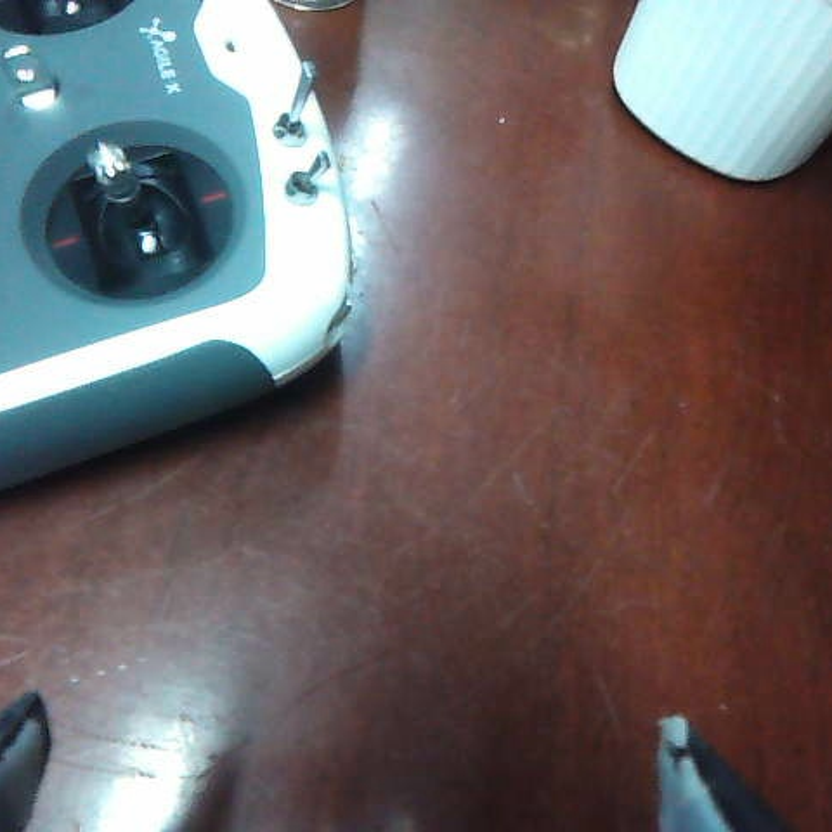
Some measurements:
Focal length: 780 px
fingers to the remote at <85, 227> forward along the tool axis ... 12.9cm.
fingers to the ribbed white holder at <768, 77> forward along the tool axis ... 21.9cm.
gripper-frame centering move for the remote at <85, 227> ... Left by 7.7cm; up by 2.6cm.
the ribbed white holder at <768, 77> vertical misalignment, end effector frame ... Up by 5.1cm.
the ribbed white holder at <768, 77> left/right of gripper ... Right.
